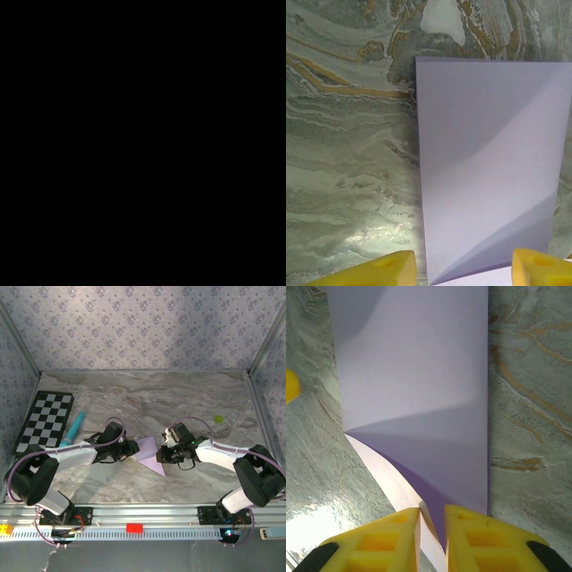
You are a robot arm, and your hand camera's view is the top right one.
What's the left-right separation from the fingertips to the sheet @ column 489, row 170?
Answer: 0.5 inches right
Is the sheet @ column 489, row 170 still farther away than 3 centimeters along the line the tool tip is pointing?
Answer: yes
